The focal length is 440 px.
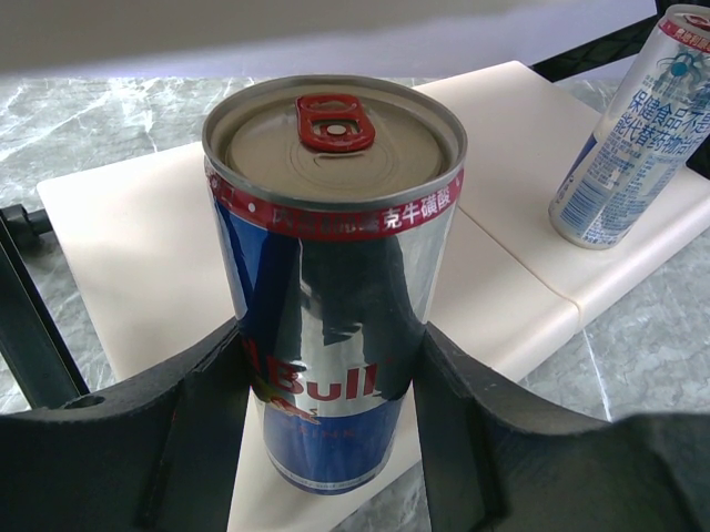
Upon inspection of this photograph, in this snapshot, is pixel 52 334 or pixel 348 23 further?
pixel 348 23

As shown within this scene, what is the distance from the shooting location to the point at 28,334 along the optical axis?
0.433 ft

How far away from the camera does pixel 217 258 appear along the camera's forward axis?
244mm

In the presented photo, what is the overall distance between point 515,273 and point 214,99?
0.989 feet

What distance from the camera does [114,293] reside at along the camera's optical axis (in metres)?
0.220

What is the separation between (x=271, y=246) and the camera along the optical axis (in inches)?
3.03

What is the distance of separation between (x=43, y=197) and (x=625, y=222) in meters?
0.355

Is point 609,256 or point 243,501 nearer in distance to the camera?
point 243,501

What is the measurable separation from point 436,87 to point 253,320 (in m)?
0.374

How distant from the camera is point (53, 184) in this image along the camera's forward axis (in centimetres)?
25.9

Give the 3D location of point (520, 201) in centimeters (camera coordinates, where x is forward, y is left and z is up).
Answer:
(31.4, -12.1, 4.9)

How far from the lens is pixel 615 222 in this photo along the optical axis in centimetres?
27.4

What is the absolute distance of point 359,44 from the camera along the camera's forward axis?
0.440 meters

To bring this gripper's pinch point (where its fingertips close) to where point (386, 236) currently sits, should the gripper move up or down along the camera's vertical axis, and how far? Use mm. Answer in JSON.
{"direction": "up", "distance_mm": 23}

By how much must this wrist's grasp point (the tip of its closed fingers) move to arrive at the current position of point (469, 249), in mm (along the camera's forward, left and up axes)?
(126, -80, 30)

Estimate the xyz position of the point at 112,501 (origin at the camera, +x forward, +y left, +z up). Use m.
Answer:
(0.063, 0.035, -0.034)

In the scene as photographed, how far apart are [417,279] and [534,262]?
0.688 feet

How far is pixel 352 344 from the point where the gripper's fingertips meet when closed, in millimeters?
53

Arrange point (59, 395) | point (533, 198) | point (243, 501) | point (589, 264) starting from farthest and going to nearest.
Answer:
1. point (533, 198)
2. point (589, 264)
3. point (243, 501)
4. point (59, 395)

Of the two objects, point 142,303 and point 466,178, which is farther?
point 466,178

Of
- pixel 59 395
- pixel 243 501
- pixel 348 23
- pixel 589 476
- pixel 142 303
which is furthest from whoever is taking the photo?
pixel 348 23

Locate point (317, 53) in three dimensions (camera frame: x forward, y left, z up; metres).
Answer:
(0.435, 0.036, 0.217)

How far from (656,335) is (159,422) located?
12.36 inches

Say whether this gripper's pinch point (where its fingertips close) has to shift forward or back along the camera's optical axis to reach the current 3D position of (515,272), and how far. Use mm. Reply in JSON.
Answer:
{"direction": "forward", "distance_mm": 119}

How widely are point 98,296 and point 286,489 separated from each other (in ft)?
0.440

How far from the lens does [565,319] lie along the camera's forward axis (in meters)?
0.251

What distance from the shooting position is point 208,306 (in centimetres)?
22.3
